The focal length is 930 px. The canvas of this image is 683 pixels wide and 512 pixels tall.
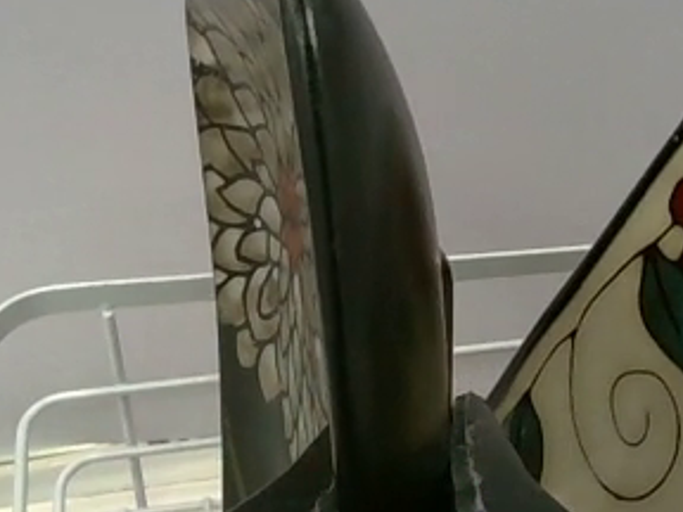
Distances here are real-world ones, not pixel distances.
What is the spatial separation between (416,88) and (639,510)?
0.179 meters

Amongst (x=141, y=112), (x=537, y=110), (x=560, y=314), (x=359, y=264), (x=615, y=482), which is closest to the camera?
(x=359, y=264)

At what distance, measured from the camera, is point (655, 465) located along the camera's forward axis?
226mm

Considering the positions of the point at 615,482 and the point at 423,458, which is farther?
the point at 615,482

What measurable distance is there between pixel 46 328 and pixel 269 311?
22.9 cm

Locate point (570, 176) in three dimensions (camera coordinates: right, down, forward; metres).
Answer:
(0.096, -0.033, 0.383)

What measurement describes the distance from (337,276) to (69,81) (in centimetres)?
23.6

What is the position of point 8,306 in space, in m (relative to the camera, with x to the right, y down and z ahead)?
(-0.096, 0.015, 0.283)

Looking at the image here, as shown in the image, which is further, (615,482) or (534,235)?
(534,235)

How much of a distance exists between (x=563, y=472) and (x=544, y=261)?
0.288 feet

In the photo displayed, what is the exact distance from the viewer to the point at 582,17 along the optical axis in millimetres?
338

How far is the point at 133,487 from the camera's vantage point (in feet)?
1.133

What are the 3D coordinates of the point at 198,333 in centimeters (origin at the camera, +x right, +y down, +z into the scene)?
(-5.9, 3.3, 40.0)

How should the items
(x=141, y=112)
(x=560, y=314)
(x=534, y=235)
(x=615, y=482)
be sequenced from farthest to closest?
(x=534, y=235), (x=141, y=112), (x=560, y=314), (x=615, y=482)

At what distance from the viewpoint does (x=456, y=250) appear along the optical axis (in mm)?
399

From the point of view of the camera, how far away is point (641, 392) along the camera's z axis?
236mm

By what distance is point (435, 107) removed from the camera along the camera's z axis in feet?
1.154

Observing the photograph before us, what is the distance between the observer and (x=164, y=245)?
1.215 ft

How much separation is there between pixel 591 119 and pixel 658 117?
30 mm

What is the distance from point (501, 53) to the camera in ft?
1.120

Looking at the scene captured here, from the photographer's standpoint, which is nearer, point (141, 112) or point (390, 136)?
point (390, 136)

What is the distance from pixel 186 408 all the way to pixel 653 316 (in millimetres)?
237

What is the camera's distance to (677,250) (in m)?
0.230
